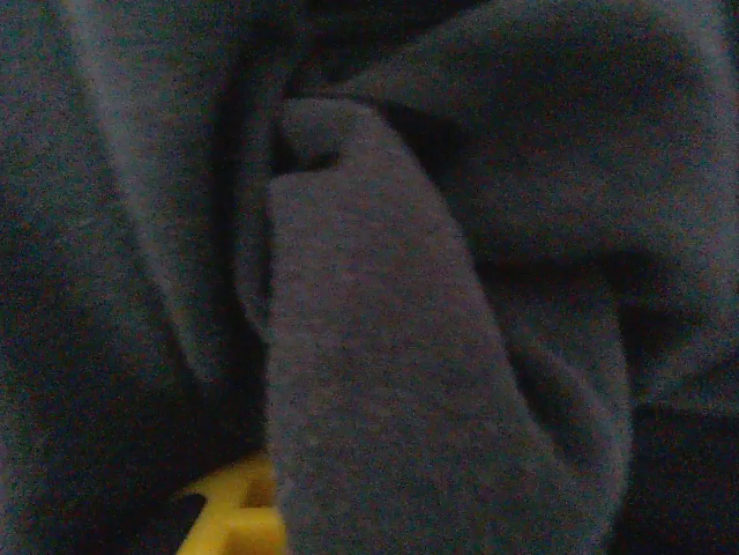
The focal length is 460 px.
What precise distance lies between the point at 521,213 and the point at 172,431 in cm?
8.0

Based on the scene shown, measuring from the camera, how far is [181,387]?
93 millimetres

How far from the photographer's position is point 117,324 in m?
0.09

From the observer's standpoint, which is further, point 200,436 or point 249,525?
point 200,436

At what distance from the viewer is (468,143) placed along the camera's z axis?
77 millimetres

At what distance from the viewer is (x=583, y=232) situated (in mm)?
73

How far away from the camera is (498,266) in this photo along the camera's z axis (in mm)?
75

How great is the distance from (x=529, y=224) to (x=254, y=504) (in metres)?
0.06

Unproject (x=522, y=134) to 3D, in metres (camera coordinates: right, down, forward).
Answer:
(0.027, -0.024, 0.075)

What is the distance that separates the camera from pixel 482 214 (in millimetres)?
74

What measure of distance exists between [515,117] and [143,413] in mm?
91

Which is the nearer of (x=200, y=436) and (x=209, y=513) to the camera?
(x=209, y=513)

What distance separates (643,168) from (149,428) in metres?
0.10

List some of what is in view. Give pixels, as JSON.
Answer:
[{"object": "t-shirt", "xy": [381, 347]}]

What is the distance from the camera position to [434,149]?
0.08 m

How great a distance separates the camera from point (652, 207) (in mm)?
73

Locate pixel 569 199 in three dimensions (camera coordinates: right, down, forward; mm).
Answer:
(33, -13, 73)
